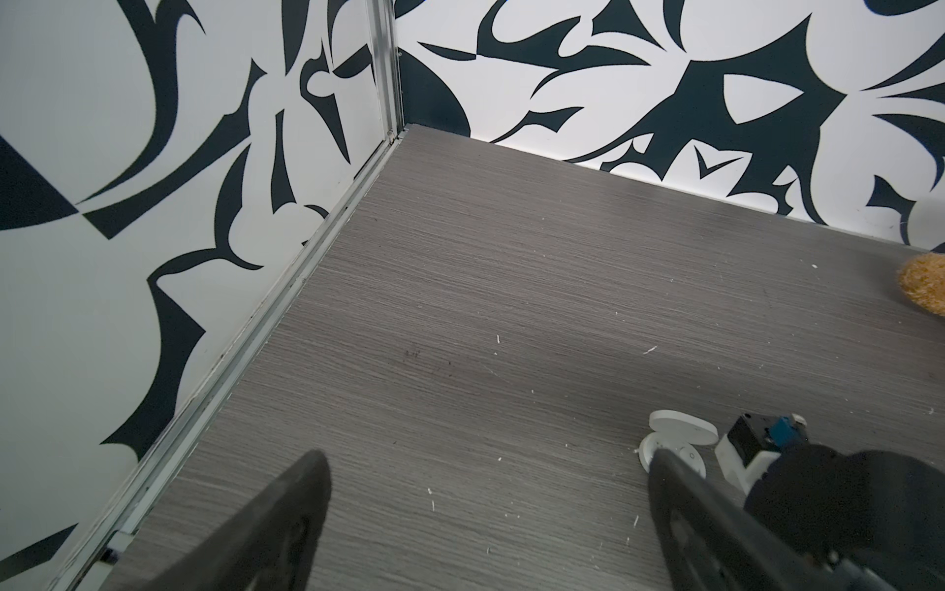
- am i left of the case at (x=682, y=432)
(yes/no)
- Yes.
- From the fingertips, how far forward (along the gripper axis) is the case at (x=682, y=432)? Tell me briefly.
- Around 0.154 m to go.
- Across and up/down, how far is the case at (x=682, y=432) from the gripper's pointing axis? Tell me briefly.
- Move 0.187 m right and 0.168 m down.
